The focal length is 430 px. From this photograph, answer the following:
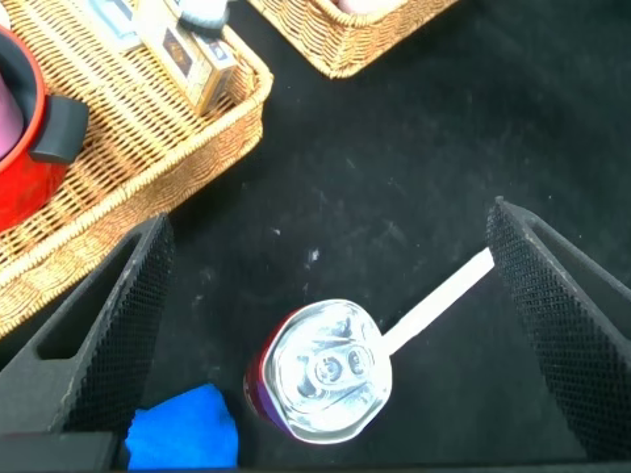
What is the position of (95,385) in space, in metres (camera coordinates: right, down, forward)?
(-0.039, 0.026, 0.073)

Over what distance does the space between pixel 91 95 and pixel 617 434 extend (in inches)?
15.24

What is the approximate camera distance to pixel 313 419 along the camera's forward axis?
16.2cm

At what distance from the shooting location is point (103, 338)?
7.7 centimetres

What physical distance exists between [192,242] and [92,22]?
20.9cm

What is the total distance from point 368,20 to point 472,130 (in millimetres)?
150

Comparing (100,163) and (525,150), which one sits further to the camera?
(525,150)

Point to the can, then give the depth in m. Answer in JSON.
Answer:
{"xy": [324, 371], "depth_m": 0.166}

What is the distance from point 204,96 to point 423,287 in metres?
0.234

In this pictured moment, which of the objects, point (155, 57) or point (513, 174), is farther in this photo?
point (513, 174)

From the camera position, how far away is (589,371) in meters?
0.082

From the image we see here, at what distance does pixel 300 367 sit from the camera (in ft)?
0.542

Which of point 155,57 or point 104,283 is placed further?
point 155,57

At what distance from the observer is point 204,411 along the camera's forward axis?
25.0 cm

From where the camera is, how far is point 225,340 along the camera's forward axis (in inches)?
12.00

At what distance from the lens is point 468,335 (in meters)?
0.345

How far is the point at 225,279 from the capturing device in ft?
1.050

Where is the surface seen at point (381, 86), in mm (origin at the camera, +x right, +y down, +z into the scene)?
(65, -147, 418)
